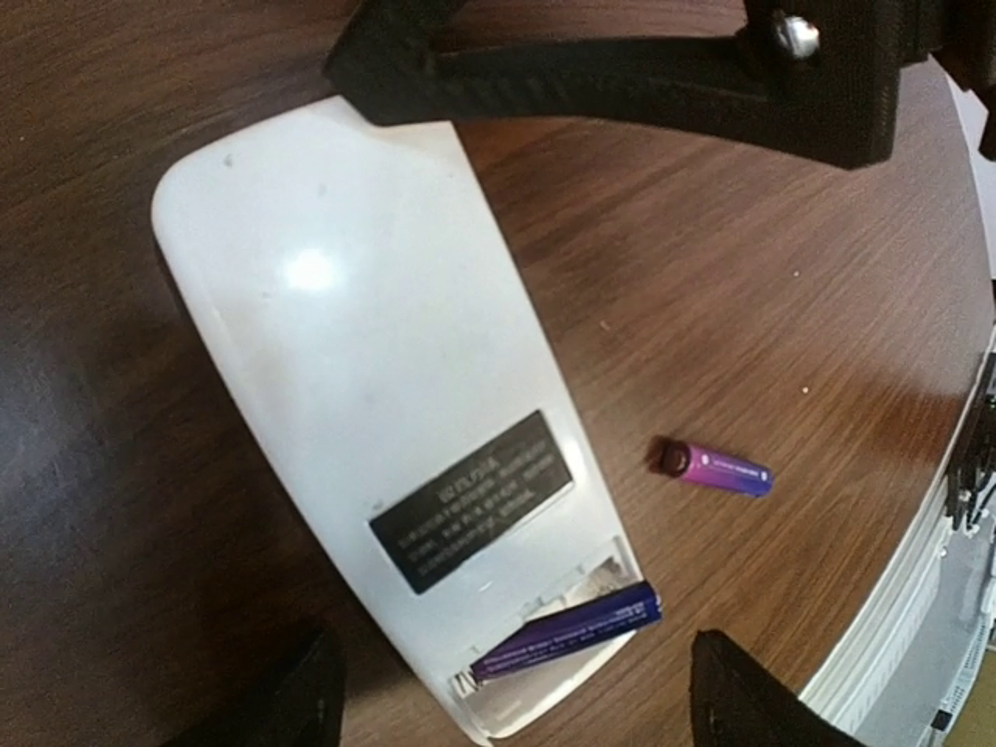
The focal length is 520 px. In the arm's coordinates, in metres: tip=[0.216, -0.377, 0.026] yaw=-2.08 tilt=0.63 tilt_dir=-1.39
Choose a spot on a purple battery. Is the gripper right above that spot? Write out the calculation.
Purple battery: pixel (576, 629)
Where the gripper would land: (504, 649)
Offset right in the picture ≈ 0.015 m
Offset up in the picture ≈ 0.002 m
Picture right, in the arm's axes = (cos(yaw), sin(yaw)) = (cos(-2.08), sin(-2.08)) = (-0.487, -0.873)
Picture up, in the arm's axes = (-sin(yaw), cos(yaw)) = (0.873, -0.487)
Move = offset right × picture right + offset up × picture up = 0.015 × (-0.487, -0.873) + 0.002 × (0.873, -0.487) = (-0.006, -0.014) m
Goal = tip + move = (0.216, -0.377) + (-0.006, -0.014) = (0.210, -0.391) m
Length of the move = √((-0.006)² + (-0.014)²) = 0.015 m
Lined up (within 0.02 m)? 0.015 < 0.02, so yes
